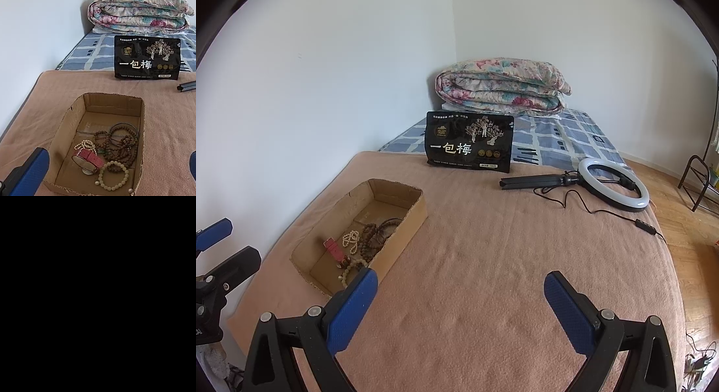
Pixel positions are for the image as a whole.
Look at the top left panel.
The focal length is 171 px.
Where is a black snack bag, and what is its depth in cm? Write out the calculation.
Pixel: (147, 57)
Edge pixels: (146, 79), (148, 36)
Apparent size = sqrt((148 - 146)**2 + (79 - 36)**2) = 43 px
True size ~ 15.0 cm
Depth = focal length * true size / apparent size = 171 * 15.0 / 43 = 59.7 cm
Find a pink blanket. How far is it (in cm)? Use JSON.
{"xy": [172, 148], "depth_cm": 36.4}
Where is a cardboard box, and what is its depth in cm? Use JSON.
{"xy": [73, 118], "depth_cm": 40.7}
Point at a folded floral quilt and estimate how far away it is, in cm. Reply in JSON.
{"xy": [139, 10], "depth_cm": 103.8}
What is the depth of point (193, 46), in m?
0.930
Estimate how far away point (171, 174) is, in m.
0.311
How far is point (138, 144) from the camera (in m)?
0.362
